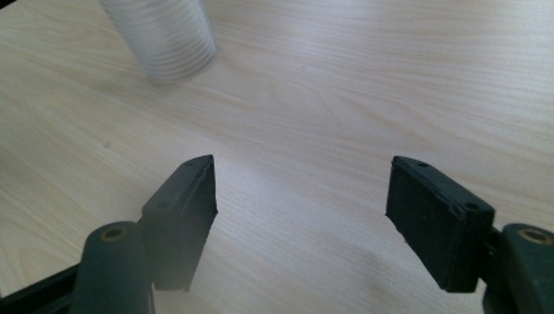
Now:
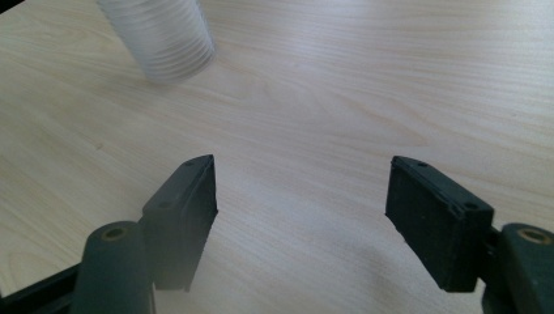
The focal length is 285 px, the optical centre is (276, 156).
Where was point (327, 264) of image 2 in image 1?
[334, 266]
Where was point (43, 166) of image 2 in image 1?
[51, 164]
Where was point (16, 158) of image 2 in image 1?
[24, 155]
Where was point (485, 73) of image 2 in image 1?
[490, 79]
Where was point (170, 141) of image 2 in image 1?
[178, 141]
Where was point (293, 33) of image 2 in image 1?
[299, 34]
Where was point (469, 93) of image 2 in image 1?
[475, 98]
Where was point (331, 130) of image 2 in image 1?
[338, 133]
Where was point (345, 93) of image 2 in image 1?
[352, 96]
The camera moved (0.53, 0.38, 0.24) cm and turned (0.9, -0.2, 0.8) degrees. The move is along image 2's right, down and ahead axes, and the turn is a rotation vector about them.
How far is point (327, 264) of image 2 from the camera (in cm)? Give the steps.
Same point in image 1: (334, 266)
Lens distortion: small
Corrected for the turn = (334, 266) rotated by (-0.9, 0.2, -0.8) degrees = (337, 270)
Disparity in x = 337 - 327 = 10 px
Pixels from centre = 337 - 276 = 61 px
Depth = (focal length * move right - pixels from centre * move ahead) / disparity = (285 * 0.53 - 61 * 0.24) / 10 = (151.05 - 14.64) / 10 = 136.41 / 10 = 13.6 cm
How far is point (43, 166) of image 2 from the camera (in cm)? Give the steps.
Same point in image 1: (51, 164)
Lens distortion: small
Corrected for the turn = (51, 164) rotated by (-0.9, 0.2, -0.8) degrees = (53, 172)
Disparity in x = 53 - 43 = 10 px
Pixels from centre = 53 - 276 = -223 px
Depth = (focal length * move right - pixels from centre * move ahead) / disparity = (285 * 0.53 - (-223) * 0.24) / 10 = (151.05 - (-53.52)) / 10 = 204.57 / 10 = 20.5 cm
